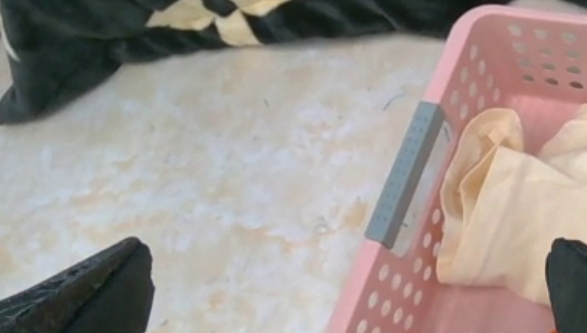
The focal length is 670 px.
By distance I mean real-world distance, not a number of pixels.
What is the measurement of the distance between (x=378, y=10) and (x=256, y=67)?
0.393 ft

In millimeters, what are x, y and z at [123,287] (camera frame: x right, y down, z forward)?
(-33, 24, 136)

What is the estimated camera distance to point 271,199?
1.563 feet

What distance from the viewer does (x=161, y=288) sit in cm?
48.8

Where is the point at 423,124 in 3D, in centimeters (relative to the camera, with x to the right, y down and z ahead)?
(6.8, -2.2, 34.4)

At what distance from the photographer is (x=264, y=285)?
449mm

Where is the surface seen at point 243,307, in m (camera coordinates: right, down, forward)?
(-0.031, 0.093, 0.450)

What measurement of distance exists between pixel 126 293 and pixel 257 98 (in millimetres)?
392

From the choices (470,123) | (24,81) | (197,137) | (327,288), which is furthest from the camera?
(24,81)

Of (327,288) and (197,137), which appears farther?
(197,137)

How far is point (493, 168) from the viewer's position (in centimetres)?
35.1

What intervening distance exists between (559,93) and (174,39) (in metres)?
0.313

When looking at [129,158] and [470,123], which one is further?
[129,158]

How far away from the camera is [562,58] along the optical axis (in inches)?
14.14

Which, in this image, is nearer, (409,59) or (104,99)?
(409,59)

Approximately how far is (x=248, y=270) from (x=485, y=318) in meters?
0.166

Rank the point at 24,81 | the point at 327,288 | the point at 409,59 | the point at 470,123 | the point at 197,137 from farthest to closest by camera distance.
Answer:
1. the point at 24,81
2. the point at 197,137
3. the point at 409,59
4. the point at 327,288
5. the point at 470,123

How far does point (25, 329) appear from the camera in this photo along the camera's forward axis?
9.9 cm

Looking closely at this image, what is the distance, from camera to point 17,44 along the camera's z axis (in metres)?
0.541

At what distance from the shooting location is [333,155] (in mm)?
467

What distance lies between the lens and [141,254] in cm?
15.0

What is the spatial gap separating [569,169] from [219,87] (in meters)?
0.295

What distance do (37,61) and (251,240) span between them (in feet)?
0.780
